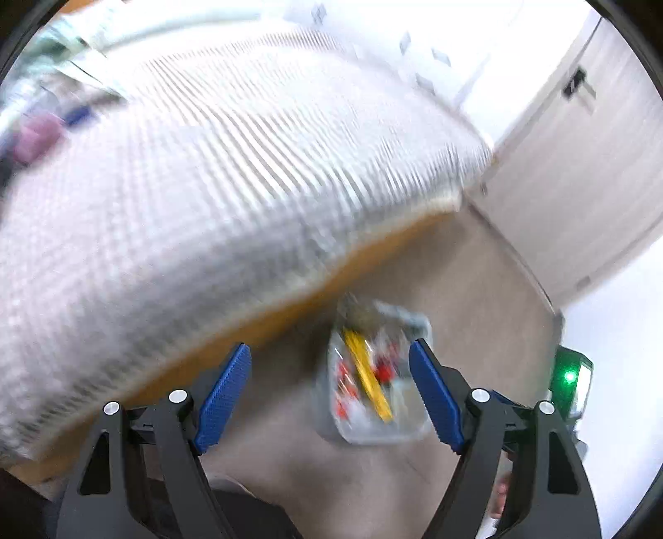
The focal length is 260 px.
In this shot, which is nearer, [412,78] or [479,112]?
[412,78]

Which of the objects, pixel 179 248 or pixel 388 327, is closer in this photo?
pixel 179 248

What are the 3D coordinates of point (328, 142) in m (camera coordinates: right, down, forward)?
(0.000, -0.148, 0.247)

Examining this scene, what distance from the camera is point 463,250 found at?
1020 millimetres

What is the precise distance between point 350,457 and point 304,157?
0.633 m

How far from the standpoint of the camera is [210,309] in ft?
0.518

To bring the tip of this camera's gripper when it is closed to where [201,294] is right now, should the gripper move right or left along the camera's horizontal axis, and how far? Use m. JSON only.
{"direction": "left", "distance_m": 0.080}

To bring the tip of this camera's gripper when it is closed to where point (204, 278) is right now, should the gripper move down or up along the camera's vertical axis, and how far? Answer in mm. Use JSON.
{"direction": "up", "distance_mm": 35}

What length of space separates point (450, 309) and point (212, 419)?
0.897 meters

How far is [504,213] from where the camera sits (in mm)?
1148

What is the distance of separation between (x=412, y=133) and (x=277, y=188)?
0.276 meters

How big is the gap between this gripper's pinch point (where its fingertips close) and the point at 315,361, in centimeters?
51.6

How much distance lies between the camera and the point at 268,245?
0.569 ft

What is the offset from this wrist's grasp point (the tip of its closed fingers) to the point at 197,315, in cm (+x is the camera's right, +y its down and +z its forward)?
(-8.6, -1.1, 2.2)

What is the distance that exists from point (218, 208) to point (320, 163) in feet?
0.351

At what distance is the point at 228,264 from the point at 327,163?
5.39 inches

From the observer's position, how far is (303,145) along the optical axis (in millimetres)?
229

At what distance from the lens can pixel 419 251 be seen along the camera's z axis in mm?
917

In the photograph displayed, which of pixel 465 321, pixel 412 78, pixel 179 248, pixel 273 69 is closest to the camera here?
pixel 179 248

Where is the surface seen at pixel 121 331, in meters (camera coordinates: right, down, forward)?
(-0.127, 0.032, 0.116)

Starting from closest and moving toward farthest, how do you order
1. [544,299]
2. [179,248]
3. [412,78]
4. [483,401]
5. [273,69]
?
[483,401] < [179,248] < [273,69] < [412,78] < [544,299]

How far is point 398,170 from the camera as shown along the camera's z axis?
26.1cm

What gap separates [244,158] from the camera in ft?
0.650

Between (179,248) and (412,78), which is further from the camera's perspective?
(412,78)

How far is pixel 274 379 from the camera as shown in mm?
566

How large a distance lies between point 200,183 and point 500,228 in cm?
152.9

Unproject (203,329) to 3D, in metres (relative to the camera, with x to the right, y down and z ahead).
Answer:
(-0.088, 0.036, 0.163)
